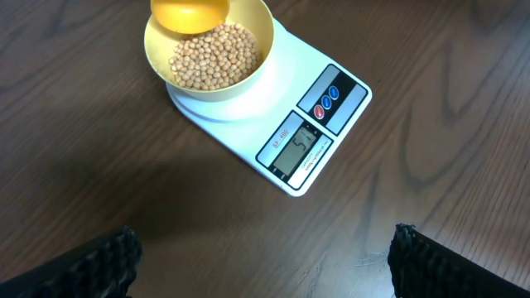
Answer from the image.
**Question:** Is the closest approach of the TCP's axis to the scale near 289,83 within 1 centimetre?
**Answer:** no

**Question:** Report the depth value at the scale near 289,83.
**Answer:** approximately 29.2 centimetres

